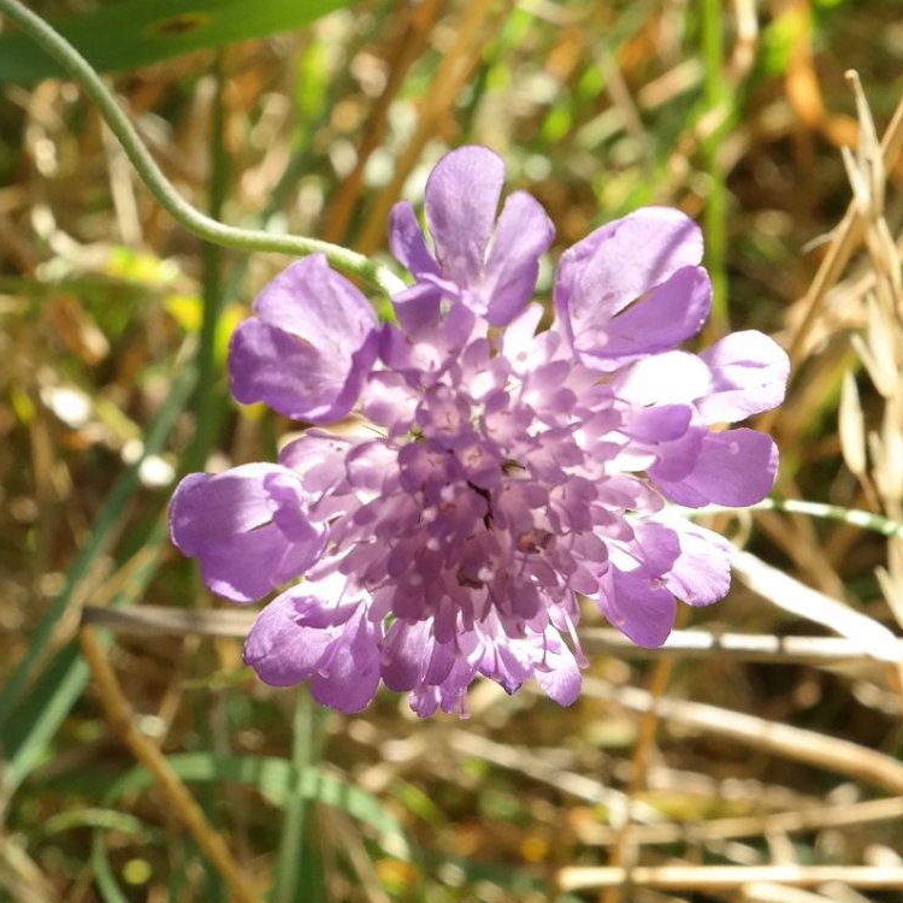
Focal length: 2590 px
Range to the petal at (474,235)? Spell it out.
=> fourteen centimetres
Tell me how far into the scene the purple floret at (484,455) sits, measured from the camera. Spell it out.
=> fourteen centimetres
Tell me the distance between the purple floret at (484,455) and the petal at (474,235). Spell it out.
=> one centimetre
